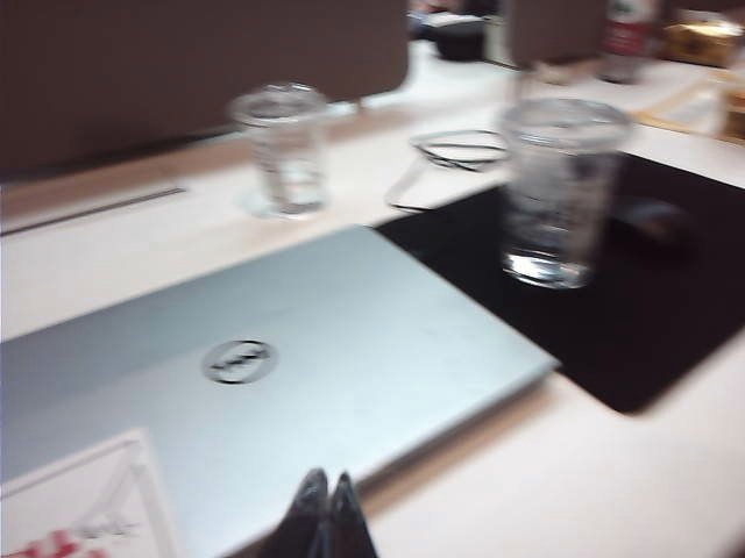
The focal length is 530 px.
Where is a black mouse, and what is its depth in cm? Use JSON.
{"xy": [650, 226], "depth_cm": 45.2}
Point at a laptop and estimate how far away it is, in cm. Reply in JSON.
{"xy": [327, 353], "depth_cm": 34.2}
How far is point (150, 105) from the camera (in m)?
0.674
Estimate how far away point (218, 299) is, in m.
0.396
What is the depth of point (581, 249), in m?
0.404
